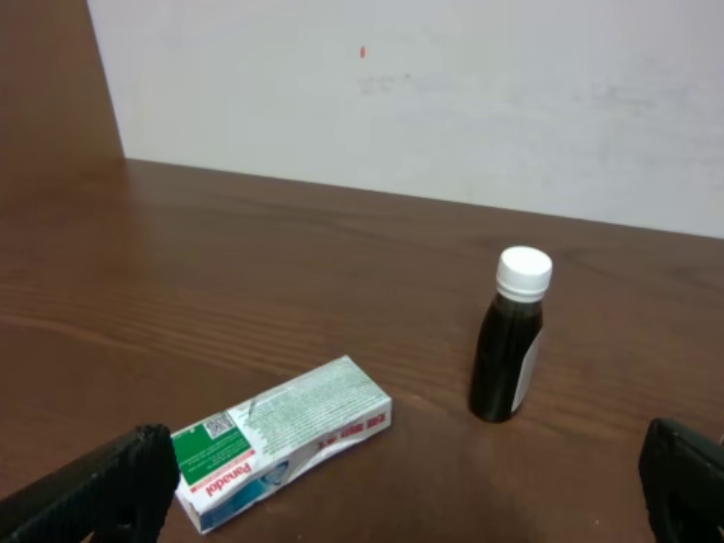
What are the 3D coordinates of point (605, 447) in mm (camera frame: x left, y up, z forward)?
(-153, -111, 296)

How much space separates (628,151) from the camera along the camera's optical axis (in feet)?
1.703

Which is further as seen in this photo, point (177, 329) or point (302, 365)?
point (177, 329)

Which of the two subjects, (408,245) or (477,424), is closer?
(477,424)

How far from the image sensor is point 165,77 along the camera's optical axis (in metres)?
0.644

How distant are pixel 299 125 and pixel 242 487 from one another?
0.473 metres

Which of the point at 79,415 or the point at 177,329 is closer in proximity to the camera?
the point at 79,415

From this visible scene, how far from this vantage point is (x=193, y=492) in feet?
0.794

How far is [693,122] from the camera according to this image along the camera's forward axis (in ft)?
1.595

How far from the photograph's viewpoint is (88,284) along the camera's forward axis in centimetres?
45.1

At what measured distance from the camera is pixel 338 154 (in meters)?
0.624

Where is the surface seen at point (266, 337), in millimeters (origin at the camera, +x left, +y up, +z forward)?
(74, -51, 389)

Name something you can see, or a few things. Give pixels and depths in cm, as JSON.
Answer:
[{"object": "green-and-white Panadol box", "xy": [281, 439], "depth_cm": 26.5}, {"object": "white cap", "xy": [524, 273], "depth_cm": 26.1}]

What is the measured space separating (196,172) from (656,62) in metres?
0.572

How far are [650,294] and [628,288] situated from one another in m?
0.020

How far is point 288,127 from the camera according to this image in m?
0.626

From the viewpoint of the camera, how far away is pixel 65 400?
33.3 cm

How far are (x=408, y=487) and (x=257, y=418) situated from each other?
0.306 ft
